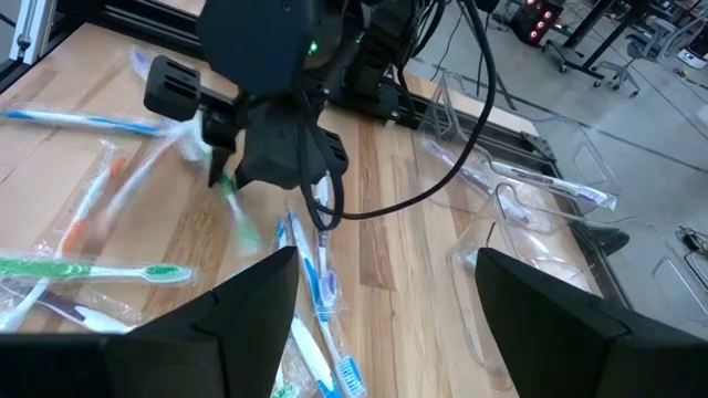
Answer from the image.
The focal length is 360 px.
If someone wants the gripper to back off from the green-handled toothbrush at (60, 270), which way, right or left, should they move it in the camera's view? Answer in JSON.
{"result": "right"}
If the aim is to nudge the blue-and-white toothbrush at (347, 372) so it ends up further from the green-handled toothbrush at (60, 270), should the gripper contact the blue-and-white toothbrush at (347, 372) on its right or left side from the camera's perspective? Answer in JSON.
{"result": "left"}
